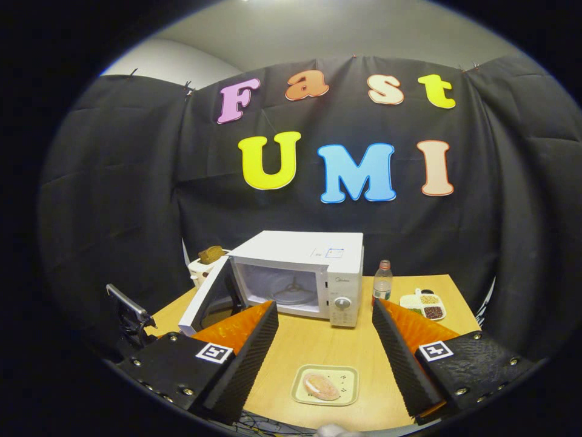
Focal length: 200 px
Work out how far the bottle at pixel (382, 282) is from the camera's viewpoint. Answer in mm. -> ~504 mm.
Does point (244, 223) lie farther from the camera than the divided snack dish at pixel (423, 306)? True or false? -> True.
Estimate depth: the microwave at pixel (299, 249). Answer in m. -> ~0.594 m.
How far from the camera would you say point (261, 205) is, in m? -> ~0.995 m.
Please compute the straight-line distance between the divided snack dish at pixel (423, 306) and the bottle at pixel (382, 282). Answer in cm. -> ~20.9 cm.
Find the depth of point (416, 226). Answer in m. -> ~0.761 m.
